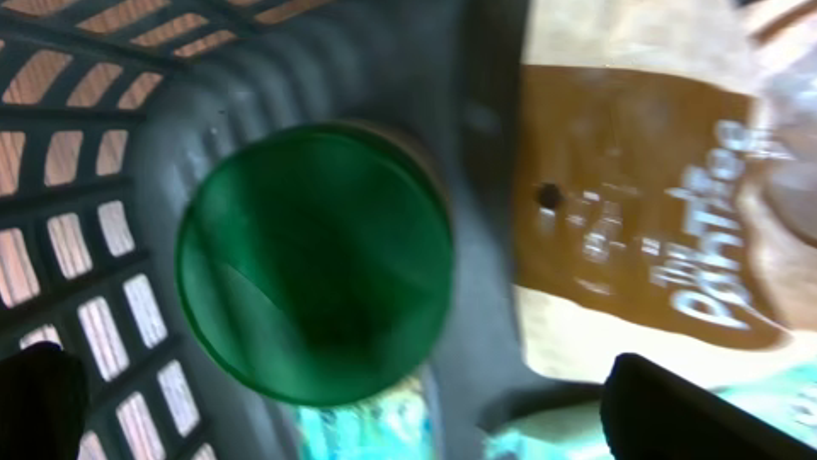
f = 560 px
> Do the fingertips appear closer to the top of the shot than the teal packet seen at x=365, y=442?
Yep.
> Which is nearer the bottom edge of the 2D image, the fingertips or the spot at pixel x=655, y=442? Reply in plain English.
The spot at pixel x=655, y=442 is nearer the bottom of the 2D image than the fingertips.
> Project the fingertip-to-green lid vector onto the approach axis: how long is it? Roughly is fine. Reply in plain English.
Approx. 33 mm.
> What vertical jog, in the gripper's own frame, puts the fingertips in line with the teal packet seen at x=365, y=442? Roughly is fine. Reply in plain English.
Around 92 mm down, I think.
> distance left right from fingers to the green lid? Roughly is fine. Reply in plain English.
I'd say 4 mm left.
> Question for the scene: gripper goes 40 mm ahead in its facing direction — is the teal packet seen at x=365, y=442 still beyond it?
Yep.
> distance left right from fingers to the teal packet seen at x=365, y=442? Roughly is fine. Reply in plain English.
Probably 10 mm right.
